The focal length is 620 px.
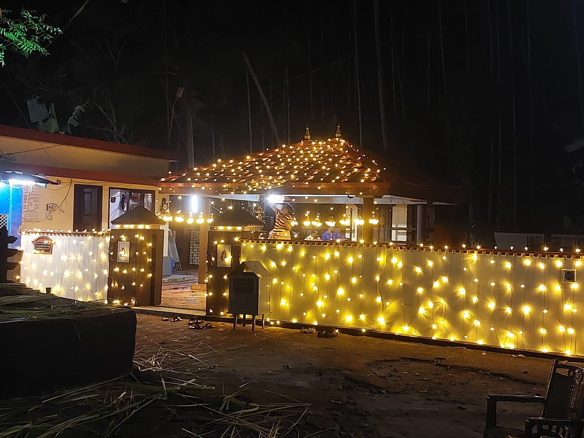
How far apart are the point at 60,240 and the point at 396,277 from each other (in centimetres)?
828

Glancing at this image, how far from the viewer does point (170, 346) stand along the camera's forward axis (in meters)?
9.63

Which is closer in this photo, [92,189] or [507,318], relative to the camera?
[507,318]

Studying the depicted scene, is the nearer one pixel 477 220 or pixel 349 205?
pixel 349 205

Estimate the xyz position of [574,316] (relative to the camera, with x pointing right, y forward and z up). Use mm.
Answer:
(4043, 8689, -1397)

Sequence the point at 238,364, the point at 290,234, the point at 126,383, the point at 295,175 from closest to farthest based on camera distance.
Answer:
the point at 126,383 → the point at 238,364 → the point at 295,175 → the point at 290,234

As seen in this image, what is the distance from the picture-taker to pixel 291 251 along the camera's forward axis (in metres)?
11.4

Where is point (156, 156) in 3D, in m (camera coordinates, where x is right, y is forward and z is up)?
(-4.65, 21.80, 2.17)

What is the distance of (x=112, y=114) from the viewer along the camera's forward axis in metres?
29.1

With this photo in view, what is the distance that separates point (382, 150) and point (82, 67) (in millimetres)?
13149

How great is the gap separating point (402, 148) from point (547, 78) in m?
6.19

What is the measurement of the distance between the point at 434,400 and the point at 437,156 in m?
19.5

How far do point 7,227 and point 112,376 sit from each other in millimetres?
10776

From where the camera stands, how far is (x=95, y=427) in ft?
18.5

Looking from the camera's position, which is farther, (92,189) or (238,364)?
(92,189)

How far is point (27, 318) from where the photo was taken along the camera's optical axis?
6412mm

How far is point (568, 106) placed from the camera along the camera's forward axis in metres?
22.7

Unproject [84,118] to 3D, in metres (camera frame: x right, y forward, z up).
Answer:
(-9.97, 30.83, 4.85)

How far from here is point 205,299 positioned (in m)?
13.4

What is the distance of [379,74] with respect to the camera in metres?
27.3

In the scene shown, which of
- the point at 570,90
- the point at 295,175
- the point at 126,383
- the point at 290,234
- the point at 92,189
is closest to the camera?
the point at 126,383

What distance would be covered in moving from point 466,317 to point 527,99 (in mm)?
16845

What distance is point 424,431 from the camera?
5819 millimetres
